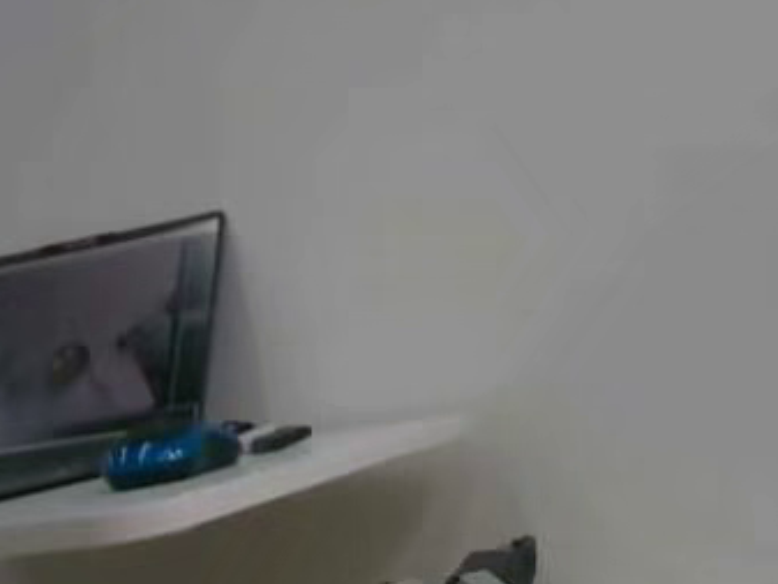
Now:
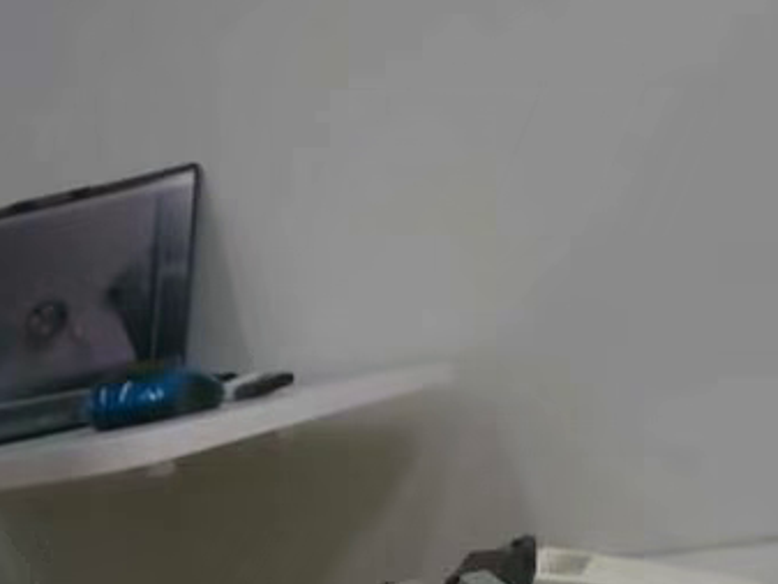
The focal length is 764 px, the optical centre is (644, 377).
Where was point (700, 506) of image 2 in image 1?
[714, 565]
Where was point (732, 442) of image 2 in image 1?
[748, 500]
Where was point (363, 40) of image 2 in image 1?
[390, 95]
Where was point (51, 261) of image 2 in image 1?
[76, 305]
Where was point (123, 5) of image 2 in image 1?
[158, 57]
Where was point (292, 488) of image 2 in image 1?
[303, 535]
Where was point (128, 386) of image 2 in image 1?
[147, 445]
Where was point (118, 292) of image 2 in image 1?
[140, 336]
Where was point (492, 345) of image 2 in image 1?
[509, 397]
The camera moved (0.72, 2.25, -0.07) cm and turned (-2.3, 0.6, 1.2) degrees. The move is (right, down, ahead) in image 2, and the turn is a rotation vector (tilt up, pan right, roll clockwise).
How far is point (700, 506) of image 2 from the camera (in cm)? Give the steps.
Match in image 1: (714, 565)
Lens distortion: small
Without the rotation = (714, 565) rotated by (2.3, -0.6, -1.2) degrees = (709, 531)
Parallax in y = 531 - 506 = 25 px
Pixels from centre = 531 - 377 = 154 px
Depth = (focal length · move down - pixels from centre · move ahead) / parallax = (764 · 2.25 - 154 · (-0.07)) / 25 = (1719 - (-10.78)) / 25 = 1729.78 / 25 = 69.2 cm
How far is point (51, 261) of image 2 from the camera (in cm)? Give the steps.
Match in image 1: (76, 305)
Lens distortion: small
Without the rotation = (76, 305) rotated by (2.3, -0.6, -1.2) degrees = (59, 285)
Parallax in y = 285 - 261 = 24 px
Pixels from centre = 285 - 377 = -92 px
Depth = (focal length · move down - pixels from centre · move ahead) / parallax = (764 · 2.25 - (-92) · (-0.07)) / 24 = (1719 - 6.44) / 24 = 1712.56 / 24 = 71.4 cm
